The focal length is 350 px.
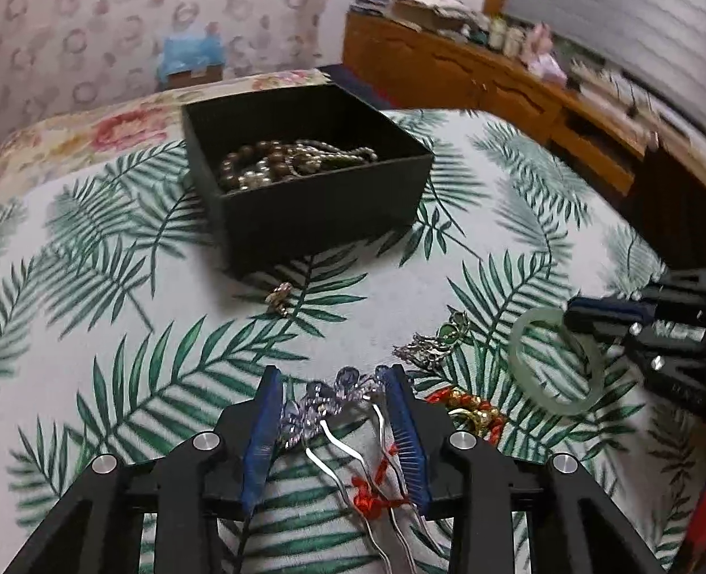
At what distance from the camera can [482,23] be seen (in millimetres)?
1352

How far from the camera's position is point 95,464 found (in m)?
0.057

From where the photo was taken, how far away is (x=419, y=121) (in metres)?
0.353

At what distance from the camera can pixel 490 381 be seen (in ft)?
0.556

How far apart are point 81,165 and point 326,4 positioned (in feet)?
5.878

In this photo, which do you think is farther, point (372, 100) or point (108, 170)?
point (372, 100)

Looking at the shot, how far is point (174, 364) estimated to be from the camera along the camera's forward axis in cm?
14.8

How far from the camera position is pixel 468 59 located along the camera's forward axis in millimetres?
1240

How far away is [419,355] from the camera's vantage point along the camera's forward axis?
0.571 feet

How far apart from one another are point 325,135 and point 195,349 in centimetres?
20.6

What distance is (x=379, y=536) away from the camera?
115mm

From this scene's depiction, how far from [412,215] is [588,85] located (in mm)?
1643

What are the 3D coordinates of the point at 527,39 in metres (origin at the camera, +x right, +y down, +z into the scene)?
(0.826, -1.139, 1.168)

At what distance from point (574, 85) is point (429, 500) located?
71.07 inches

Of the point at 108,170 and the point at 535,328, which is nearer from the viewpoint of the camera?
the point at 535,328

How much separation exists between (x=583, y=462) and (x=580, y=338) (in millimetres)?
86

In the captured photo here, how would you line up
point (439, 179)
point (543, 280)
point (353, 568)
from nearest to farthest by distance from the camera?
point (353, 568)
point (543, 280)
point (439, 179)

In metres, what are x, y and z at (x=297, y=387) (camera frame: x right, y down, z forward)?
(-0.025, 0.046, 0.153)

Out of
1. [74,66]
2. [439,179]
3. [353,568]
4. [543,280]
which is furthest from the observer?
[74,66]

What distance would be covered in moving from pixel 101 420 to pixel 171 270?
94 mm

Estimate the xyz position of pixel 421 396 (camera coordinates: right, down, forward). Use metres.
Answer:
(0.033, 0.052, 0.159)

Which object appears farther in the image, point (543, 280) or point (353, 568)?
point (543, 280)

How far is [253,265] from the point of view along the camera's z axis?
184mm
